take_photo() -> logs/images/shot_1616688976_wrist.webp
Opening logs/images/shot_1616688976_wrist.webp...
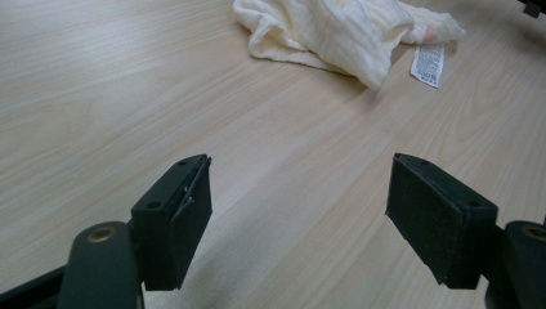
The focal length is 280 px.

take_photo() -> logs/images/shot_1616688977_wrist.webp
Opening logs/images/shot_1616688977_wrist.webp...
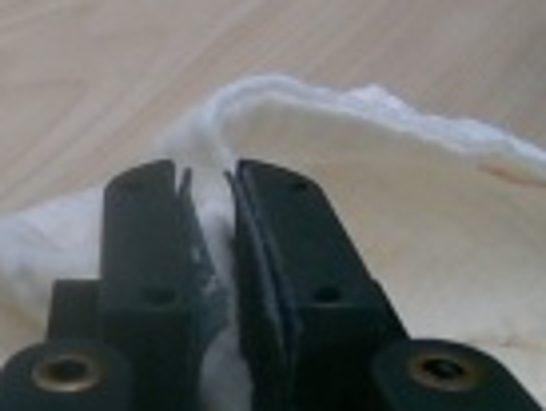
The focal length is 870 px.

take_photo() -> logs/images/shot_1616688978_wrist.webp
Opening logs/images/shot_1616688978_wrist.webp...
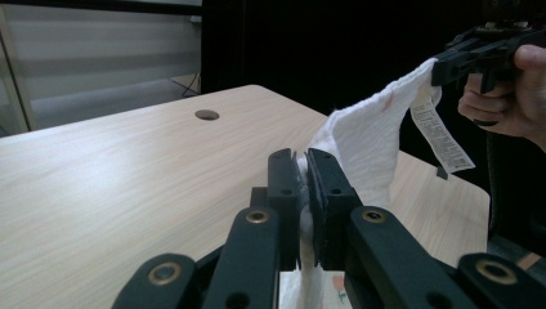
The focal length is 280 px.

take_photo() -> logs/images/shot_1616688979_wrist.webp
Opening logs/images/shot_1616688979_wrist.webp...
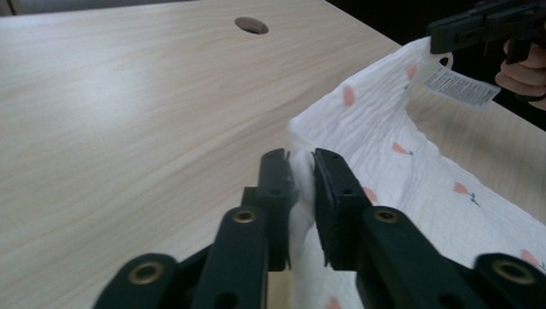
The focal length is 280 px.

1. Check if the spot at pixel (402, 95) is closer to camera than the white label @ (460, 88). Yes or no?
yes
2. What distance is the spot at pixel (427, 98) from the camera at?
39.1 cm or so.
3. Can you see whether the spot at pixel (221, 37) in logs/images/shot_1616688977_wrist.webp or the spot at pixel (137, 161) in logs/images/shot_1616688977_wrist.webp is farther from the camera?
It would be the spot at pixel (221, 37) in logs/images/shot_1616688977_wrist.webp.
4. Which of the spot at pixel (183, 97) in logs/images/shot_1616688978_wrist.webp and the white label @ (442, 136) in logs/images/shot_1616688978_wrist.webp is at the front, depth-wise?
The white label @ (442, 136) in logs/images/shot_1616688978_wrist.webp is closest.
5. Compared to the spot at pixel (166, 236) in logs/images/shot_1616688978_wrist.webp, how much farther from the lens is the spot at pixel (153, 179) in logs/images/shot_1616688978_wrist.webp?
About 7.2 cm further away.
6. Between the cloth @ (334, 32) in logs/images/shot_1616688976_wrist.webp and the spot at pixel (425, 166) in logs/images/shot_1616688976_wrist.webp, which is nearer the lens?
The spot at pixel (425, 166) in logs/images/shot_1616688976_wrist.webp is the nearer one.
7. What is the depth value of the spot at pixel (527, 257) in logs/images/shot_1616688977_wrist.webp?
Somewhere near 22.3 cm.
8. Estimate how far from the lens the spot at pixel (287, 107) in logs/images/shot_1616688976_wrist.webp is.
About 20.1 cm.
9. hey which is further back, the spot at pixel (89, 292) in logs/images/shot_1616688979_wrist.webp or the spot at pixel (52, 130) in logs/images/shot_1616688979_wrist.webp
The spot at pixel (52, 130) in logs/images/shot_1616688979_wrist.webp, I'd say.
